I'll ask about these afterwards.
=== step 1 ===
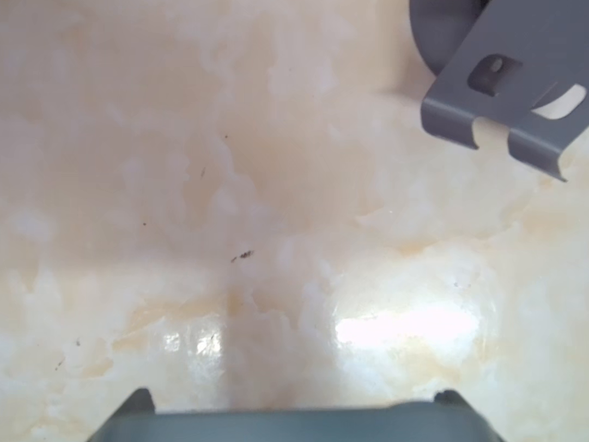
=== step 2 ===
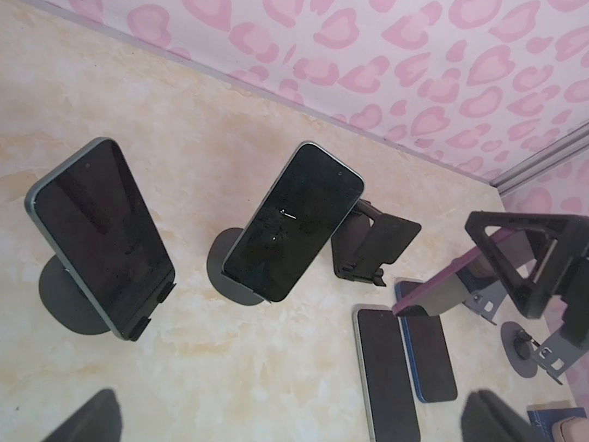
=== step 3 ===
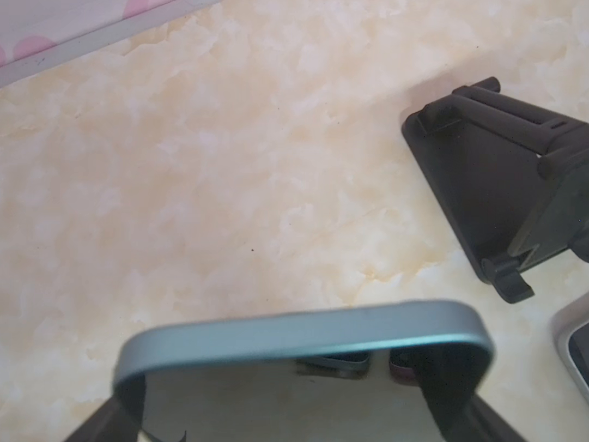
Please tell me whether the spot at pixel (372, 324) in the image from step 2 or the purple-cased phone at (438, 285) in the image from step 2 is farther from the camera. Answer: the spot at pixel (372, 324) in the image from step 2
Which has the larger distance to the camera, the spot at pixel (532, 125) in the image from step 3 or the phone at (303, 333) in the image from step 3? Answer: the spot at pixel (532, 125) in the image from step 3
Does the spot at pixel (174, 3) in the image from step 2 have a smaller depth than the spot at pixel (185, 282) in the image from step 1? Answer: no
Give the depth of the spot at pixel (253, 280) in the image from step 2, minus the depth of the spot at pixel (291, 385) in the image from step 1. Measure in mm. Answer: 193 millimeters
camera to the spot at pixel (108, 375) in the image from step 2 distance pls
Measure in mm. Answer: 314 millimeters
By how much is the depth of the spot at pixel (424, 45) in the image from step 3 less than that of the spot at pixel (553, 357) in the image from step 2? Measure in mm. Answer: 299 millimeters
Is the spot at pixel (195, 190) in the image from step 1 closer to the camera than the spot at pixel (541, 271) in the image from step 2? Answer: yes
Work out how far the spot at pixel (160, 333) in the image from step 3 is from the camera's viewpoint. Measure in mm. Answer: 64 millimeters
